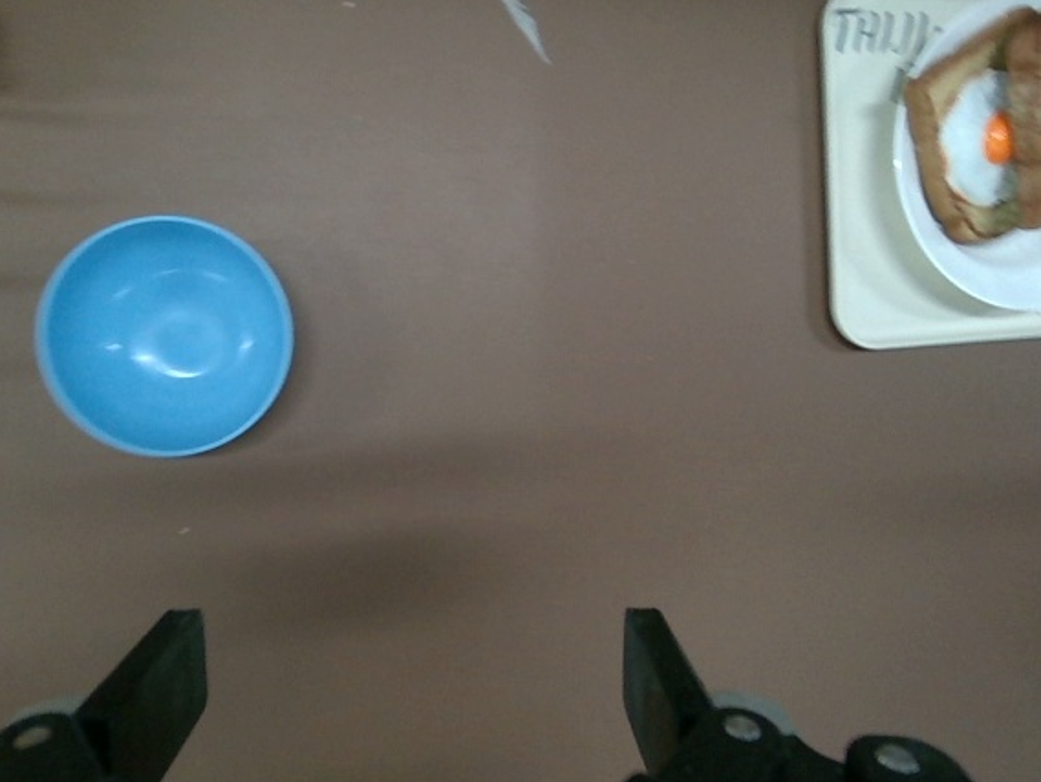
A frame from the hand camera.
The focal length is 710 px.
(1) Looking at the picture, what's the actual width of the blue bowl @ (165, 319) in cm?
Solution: ~13.7 cm
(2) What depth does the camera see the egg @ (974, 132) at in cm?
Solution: ~47.6 cm
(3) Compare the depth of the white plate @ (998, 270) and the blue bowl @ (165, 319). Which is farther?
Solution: the white plate
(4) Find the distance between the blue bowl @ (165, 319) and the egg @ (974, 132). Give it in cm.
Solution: ~54.6 cm
